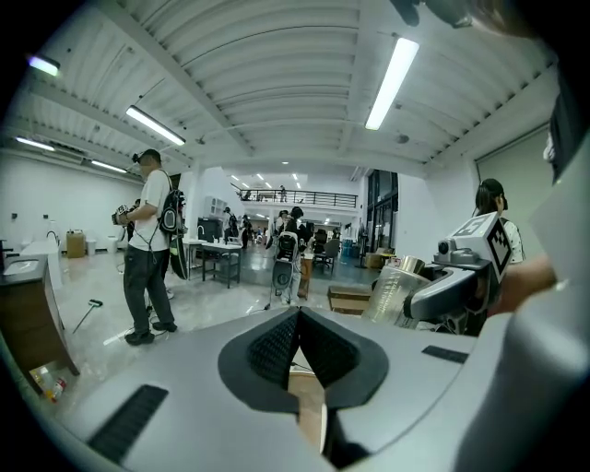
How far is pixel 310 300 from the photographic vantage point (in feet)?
7.805

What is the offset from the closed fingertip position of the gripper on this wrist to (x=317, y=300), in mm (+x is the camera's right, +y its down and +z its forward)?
(330, 1067, 2256)

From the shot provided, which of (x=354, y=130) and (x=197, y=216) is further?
(x=197, y=216)

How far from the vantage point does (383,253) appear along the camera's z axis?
388.1 centimetres

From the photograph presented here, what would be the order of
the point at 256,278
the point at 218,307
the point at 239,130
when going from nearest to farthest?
the point at 218,307, the point at 239,130, the point at 256,278

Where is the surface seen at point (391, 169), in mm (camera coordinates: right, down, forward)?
(1921, -1443, 2419)

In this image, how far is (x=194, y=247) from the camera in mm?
2501

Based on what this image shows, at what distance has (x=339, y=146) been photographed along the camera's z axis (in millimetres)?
2302

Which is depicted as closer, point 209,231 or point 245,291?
point 245,291

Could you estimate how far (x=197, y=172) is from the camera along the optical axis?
2.893m

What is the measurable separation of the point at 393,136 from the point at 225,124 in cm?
280.6

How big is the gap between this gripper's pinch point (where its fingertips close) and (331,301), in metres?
2.354

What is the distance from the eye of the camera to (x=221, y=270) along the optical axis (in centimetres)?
285.9

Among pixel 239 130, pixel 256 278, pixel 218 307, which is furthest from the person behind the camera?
pixel 256 278

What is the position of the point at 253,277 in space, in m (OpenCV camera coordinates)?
(-0.946, 0.838, 2.826)

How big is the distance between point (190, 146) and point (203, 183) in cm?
102.2

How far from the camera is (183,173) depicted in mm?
3227

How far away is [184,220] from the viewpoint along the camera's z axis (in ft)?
10.507

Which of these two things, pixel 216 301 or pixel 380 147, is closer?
pixel 216 301

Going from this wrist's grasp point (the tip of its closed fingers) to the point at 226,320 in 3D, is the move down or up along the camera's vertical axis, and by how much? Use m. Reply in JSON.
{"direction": "down", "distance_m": 0.965}

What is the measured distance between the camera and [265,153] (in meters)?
2.686

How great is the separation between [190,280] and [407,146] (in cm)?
493.2

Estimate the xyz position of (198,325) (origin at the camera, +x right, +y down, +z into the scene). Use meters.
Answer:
(-1.135, 0.994, 1.233)

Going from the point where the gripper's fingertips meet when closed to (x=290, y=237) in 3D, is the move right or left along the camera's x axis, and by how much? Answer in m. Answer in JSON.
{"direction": "left", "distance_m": 0.112}

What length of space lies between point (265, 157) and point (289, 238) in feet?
6.588

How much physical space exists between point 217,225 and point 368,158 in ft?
12.384

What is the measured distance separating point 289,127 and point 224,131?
3.668 ft
